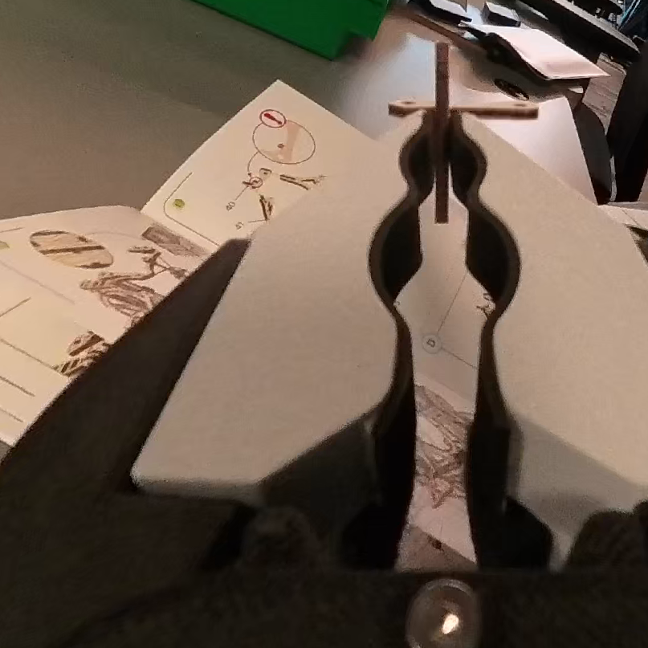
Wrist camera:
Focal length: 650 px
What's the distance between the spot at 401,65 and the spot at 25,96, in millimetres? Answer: 279 millimetres
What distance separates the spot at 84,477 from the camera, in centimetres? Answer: 7.5 centimetres
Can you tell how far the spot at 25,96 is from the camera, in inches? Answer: 10.7 inches
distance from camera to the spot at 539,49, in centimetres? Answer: 59.4 centimetres
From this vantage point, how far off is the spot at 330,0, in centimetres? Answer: 38.4 centimetres
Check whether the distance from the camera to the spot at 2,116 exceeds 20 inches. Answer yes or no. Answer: no
